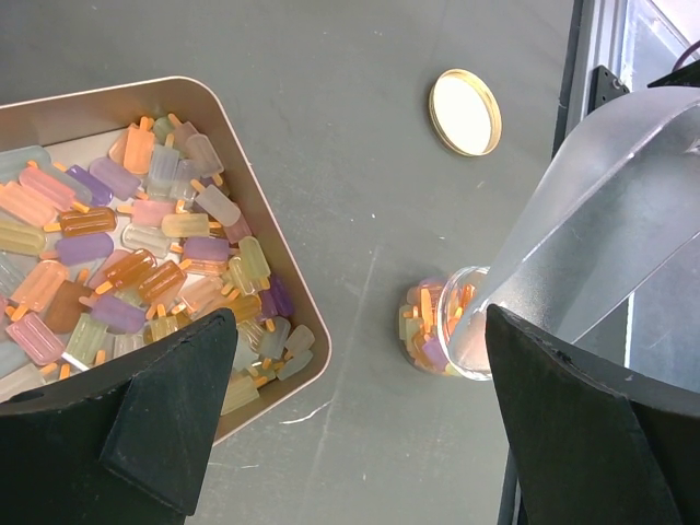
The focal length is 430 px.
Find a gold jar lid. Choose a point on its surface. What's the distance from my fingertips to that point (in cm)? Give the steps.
Where the fingertips would meet: at (358, 318), depth ≈ 14.9 cm
Gold jar lid: at (465, 114), depth ≈ 41.1 cm
Forward = object depth − fingertip depth = 41.1 − 14.9 = 26.2 cm
Right of the fingertips ≈ 10.5 cm
Down from the fingertips ≈ -16.3 cm
Straight-line distance = √(forward² + right² + down²) = √(26.2² + 10.5² + (-16.3)²) = 32.6 cm
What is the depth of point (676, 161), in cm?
13.2
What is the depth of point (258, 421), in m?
0.276
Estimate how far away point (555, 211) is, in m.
0.123
